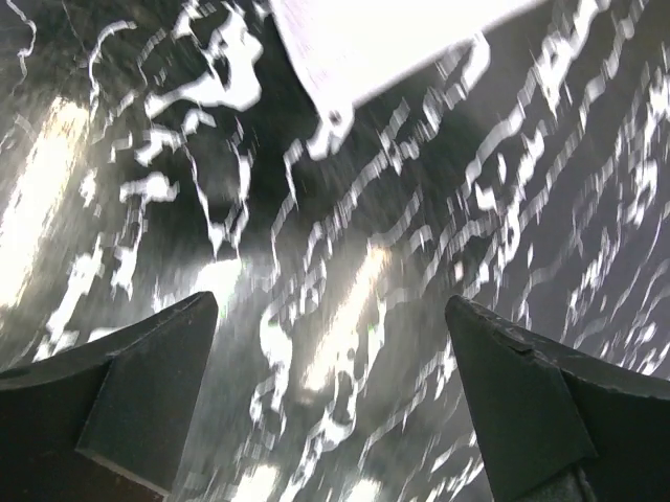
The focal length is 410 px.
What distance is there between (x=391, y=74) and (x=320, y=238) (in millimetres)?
89

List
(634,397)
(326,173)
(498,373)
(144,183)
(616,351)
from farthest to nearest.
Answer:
1. (616,351)
2. (326,173)
3. (144,183)
4. (498,373)
5. (634,397)

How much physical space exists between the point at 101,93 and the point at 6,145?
40 mm

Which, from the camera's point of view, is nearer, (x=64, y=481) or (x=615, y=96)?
(x=64, y=481)

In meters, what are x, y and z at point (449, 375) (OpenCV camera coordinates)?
(0.079, 0.084, 0.283)

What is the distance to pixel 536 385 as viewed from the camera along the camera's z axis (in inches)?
3.28

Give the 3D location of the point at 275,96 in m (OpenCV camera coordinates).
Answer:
(-0.028, -0.073, 0.186)

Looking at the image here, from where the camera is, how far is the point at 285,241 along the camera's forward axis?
0.209m

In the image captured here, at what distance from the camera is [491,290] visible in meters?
0.274

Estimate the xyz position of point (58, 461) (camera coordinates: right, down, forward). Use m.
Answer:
(-0.046, 0.034, 0.067)

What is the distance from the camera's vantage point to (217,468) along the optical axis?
0.235 meters

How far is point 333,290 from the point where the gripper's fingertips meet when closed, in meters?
0.079

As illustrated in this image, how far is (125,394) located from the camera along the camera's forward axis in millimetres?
86

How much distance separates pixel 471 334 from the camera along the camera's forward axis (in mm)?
123

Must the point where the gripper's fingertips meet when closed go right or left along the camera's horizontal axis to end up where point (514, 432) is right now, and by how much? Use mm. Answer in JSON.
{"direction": "right", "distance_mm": 43}

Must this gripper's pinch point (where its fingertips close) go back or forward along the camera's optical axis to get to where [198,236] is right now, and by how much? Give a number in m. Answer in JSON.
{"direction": "forward", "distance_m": 0.043}

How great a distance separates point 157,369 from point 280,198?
0.381 ft

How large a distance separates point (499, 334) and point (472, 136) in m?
0.160

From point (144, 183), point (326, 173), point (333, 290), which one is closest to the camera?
point (144, 183)

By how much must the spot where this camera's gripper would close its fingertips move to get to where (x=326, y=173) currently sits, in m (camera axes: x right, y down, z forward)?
(-0.003, -0.061, 0.057)

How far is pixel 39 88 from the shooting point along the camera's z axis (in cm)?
15.4

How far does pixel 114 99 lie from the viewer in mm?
164

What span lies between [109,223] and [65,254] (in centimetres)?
2.2

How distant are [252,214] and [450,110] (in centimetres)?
12.1

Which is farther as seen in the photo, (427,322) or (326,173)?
(427,322)

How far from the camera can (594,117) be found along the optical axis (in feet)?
0.863

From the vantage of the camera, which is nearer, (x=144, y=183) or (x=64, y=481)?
(x=64, y=481)
